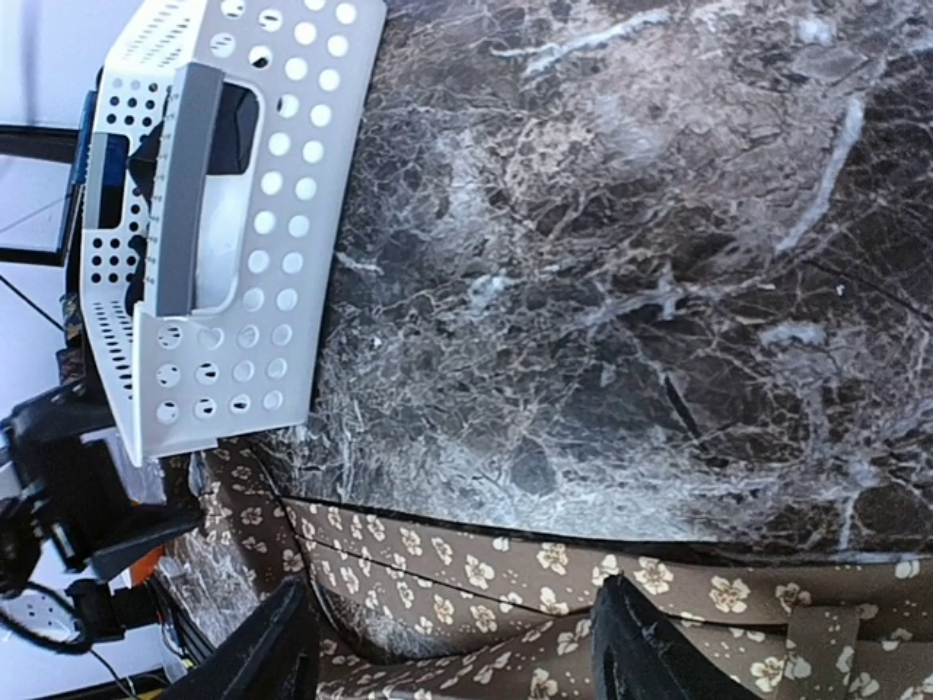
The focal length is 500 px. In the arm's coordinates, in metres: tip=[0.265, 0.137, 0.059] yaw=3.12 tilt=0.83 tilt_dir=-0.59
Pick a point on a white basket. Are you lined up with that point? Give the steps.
White basket: pixel (209, 368)
Spot straight below the gripper: (579, 530)
Offset right in the image: about -0.122 m
Offset up in the image: about 0.042 m
Image right, in the arm's axes = (cos(yaw), sin(yaw)) = (cos(3.12), sin(3.12)) = (-1.000, 0.022)
Image up, in the arm's axes = (-sin(yaw), cos(yaw)) = (-0.022, -1.000)
Move = offset right * image right + offset up * image up = -0.122 * (-1.000, 0.022) + 0.042 * (-0.022, -1.000) = (0.121, -0.045) m
New position = tip + move = (0.265, 0.137) + (0.121, -0.045) = (0.386, 0.092) m
Length of the move = sqrt(0.121^2 + (-0.045)^2) = 0.129 m
Lined up (within 0.02 m)? 0.129 >= 0.02, so no
